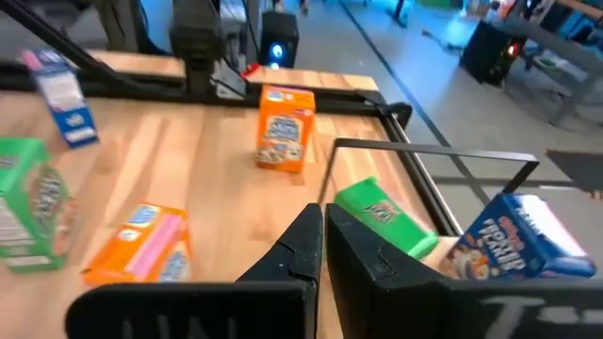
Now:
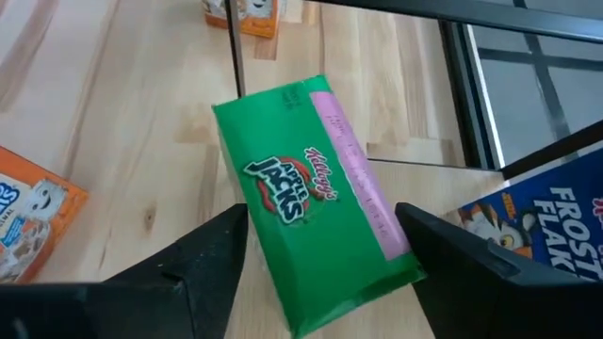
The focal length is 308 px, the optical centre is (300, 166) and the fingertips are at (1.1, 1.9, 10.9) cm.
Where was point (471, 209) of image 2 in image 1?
[452, 252]
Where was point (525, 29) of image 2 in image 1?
[451, 153]
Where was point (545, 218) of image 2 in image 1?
[486, 237]
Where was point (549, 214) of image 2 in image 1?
[487, 234]
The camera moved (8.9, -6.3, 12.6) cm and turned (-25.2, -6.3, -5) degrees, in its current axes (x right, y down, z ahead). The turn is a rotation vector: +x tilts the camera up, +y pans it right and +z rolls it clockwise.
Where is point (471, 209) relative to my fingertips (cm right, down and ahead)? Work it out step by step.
Match in image 1: (452, 252)
Lens distortion: small
Without the rotation = (452, 252) rotated by (25.2, 6.3, 5) degrees = (488, 130)
Shift in y = 130 - 209 = -79 px
Pixels from centre = 130 - 166 = -36 px
Depth = (focal length * move down - pixels from centre * move ahead) / shift = (308 * (-6.3) - (-36) * 12.6) / (-79) = (-1940.4 - (-453.6)) / (-79) = -1486.8 / (-79) = 18.8 cm
Right of the camera = (x - centre x) * depth / focal length = (471 - 300) * 18.8 / 308 = 10.4 cm
Down from the camera = (y - centre y) * depth / focal length = (209 - 166) * 18.8 / 308 = 2.6 cm
From the fingertips = (right, down, depth) - fingertips = (10.4, 2.6, 18.8) - (1.1, 1.9, 10.9) = (9.3, 0.7, 7.9) cm
Between the fingers? no
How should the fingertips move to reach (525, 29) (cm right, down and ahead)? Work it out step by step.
Match in image 1: (451, 153)
Lens distortion: small, but the shift is too small to rely on once the turn is undone
Depth: about 11.0 cm
Right of the camera: about 8.2 cm
Down from the camera: about -5.0 cm
From the fingertips = (right, down, depth) - fingertips = (8.2, -5.0, 11.0) - (1.1, 1.9, 10.9) = (7.1, -6.9, 0.1) cm
Between the fingers? no
